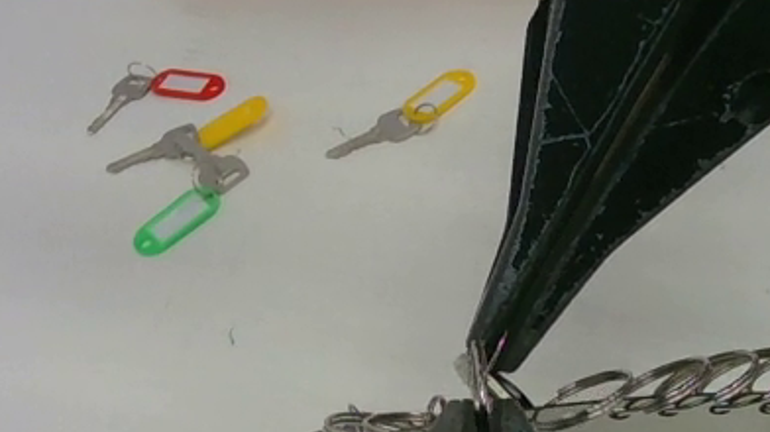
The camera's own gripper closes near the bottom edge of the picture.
1. What's the forward offset of the green tag near (173, 218) from the fingertips along the tool axis?
A) 21 cm B) 60 cm C) 102 cm D) 35 cm
A)
2. What's the remaining forward stroke to the red tag near (183, 85)?
A) 51 cm B) 83 cm C) 32 cm
C)
3. In this wrist-cam shot, is the green tag near (173, 218) on the left or the right side of the fingers?
A) right B) left
B)
4. Tell me the sideways offset of the red tag near (183, 85) relative to the end effector.
A) 18 cm to the right B) 18 cm to the left
B)
